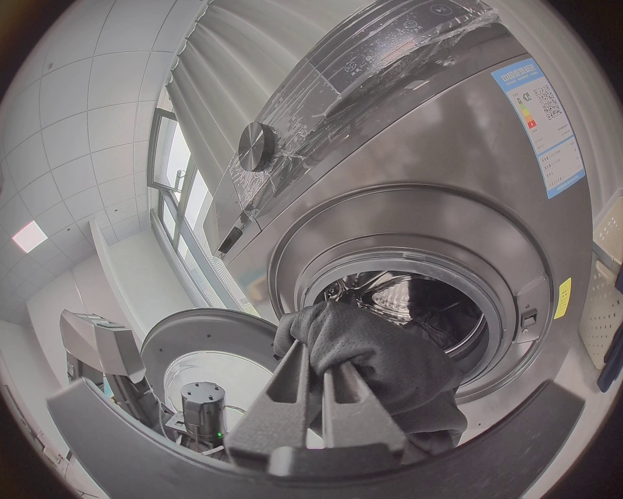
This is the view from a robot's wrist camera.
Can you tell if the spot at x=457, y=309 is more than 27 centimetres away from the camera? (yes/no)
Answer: yes
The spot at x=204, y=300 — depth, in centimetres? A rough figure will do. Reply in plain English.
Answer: Looking through the camera, the spot at x=204, y=300 is about 316 centimetres away.
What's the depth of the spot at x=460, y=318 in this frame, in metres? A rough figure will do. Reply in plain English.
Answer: From the lens, the spot at x=460, y=318 is about 0.32 metres away.
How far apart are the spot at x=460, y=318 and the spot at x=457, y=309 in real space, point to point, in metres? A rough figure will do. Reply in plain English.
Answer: The direct distance between the spot at x=460, y=318 and the spot at x=457, y=309 works out to 0.03 metres.
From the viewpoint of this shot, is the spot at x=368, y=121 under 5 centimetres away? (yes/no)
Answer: no
